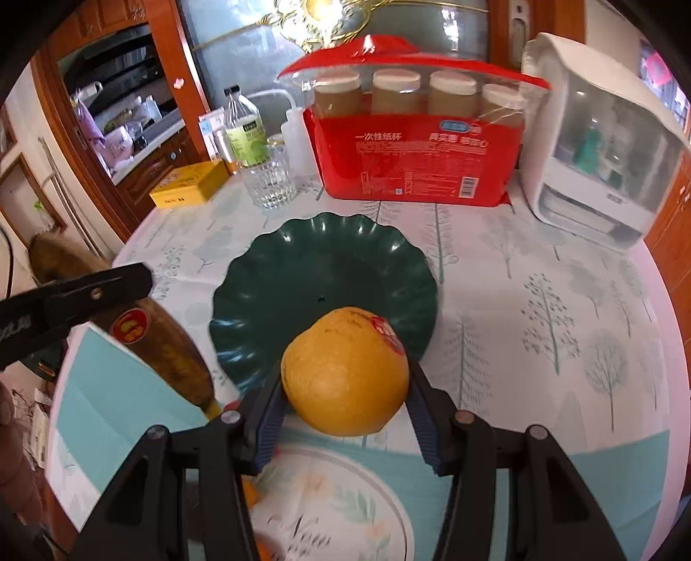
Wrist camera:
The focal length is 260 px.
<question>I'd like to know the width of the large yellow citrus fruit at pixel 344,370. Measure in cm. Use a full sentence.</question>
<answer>To grasp the large yellow citrus fruit at pixel 344,370, the gripper must open about 4.8 centimetres.</answer>
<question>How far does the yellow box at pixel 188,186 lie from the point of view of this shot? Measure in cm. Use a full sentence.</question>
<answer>The yellow box at pixel 188,186 has a depth from the camera of 42.0 centimetres.</answer>
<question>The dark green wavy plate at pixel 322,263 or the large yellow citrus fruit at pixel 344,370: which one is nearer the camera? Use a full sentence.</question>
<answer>Between the dark green wavy plate at pixel 322,263 and the large yellow citrus fruit at pixel 344,370, the lens is nearest to the large yellow citrus fruit.</answer>
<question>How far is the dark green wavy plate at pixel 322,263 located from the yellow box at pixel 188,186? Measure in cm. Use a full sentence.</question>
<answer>In the real scene, the dark green wavy plate at pixel 322,263 and the yellow box at pixel 188,186 are separated by 35.4 centimetres, point to point.</answer>
